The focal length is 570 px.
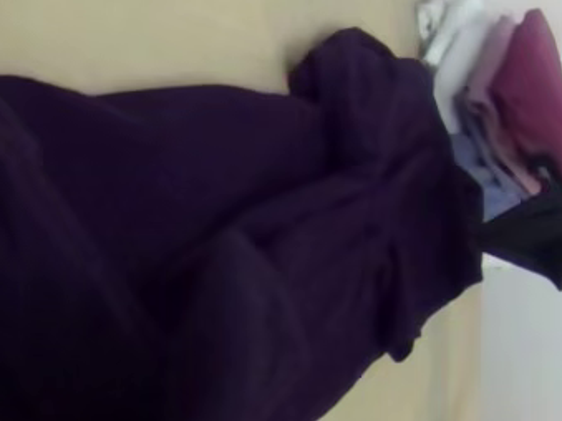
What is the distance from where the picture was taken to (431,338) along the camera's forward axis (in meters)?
0.61

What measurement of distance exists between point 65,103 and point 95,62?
0.04 metres

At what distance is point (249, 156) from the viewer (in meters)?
0.28

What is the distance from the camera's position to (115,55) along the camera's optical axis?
233 millimetres

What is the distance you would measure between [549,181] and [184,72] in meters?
0.31

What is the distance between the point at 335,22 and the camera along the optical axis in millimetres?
443

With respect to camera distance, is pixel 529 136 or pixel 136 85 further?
pixel 529 136

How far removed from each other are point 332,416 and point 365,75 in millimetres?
237

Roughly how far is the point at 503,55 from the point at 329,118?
346 mm

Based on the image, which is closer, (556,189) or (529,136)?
(556,189)

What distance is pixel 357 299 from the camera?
36.1cm

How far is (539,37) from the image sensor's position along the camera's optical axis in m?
0.60

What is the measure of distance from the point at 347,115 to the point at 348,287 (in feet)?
0.35

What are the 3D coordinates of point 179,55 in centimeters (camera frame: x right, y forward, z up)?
(-4.6, 27.1, 7.7)

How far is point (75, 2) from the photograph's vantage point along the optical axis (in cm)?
21.6

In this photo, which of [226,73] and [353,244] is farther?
[353,244]

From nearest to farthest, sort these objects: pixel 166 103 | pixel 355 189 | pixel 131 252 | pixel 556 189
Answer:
pixel 131 252, pixel 166 103, pixel 355 189, pixel 556 189

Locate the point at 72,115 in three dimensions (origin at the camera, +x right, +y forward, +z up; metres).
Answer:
(-0.073, 0.194, 0.036)

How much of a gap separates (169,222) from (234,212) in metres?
0.04

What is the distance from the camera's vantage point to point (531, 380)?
1542 mm

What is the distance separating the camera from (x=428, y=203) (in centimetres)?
45.3

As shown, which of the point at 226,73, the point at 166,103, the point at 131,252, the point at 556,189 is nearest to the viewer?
the point at 131,252

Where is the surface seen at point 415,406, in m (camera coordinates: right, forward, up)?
(0.144, 0.556, -0.195)
